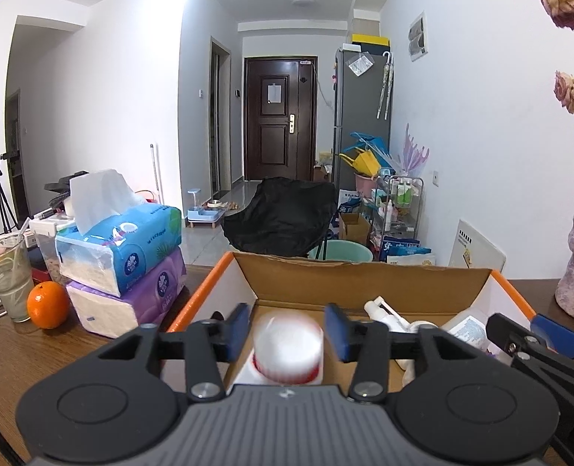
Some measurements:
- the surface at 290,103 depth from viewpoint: 411.6 centimeters
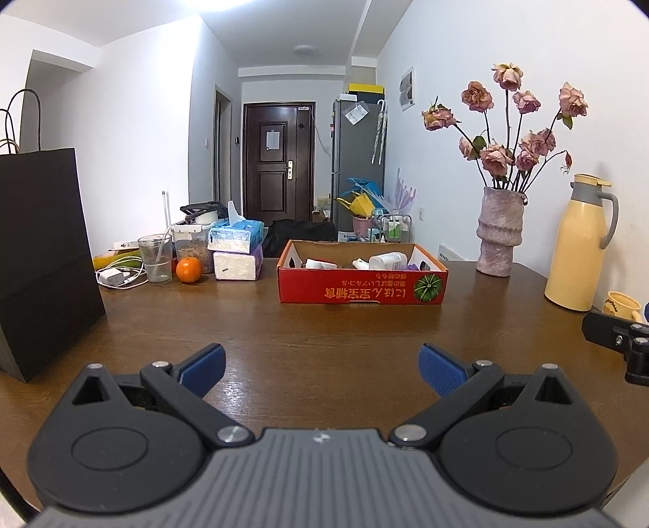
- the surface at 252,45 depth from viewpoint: 311.0 centimeters
